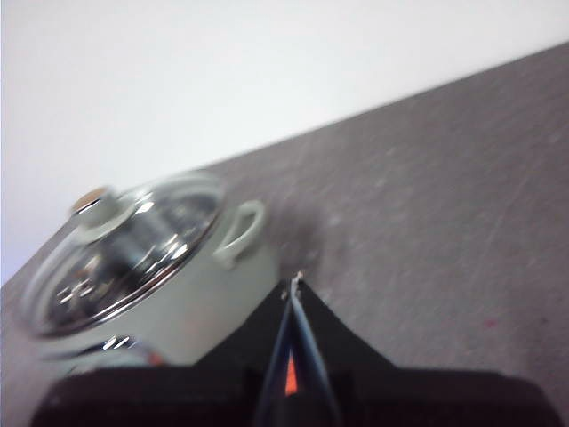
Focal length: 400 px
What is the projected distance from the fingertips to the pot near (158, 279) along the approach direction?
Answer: ~16.7 centimetres
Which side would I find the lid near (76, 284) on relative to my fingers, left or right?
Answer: Left
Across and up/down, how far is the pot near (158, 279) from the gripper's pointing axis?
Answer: Left 10.7 centimetres, down 9.6 centimetres
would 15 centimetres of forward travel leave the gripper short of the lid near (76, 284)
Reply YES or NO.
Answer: YES
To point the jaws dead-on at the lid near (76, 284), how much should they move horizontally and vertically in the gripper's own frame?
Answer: Left 24.9 centimetres, down 17.4 centimetres
